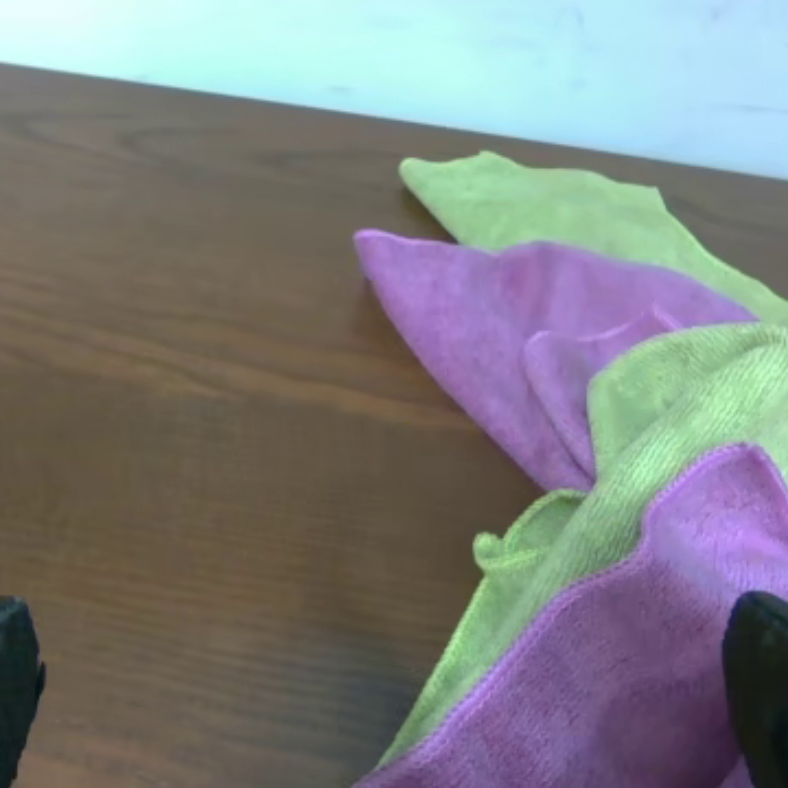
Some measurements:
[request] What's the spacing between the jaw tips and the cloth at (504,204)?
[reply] About 38.9cm
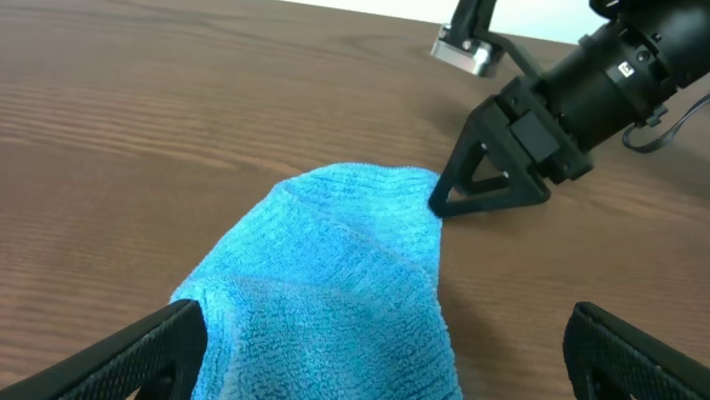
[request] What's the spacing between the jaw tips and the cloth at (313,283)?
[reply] About 13.1cm
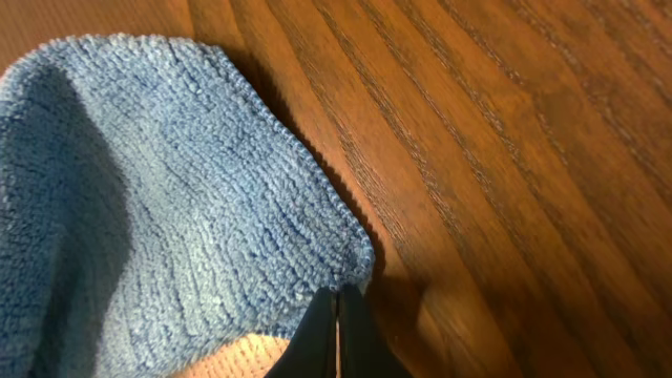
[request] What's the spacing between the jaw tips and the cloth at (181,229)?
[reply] About 6.3cm
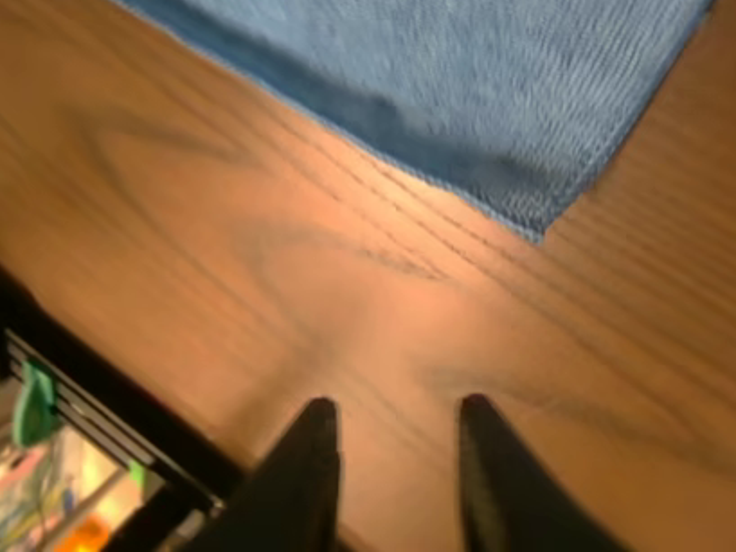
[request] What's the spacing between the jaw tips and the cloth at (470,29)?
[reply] About 11.1cm
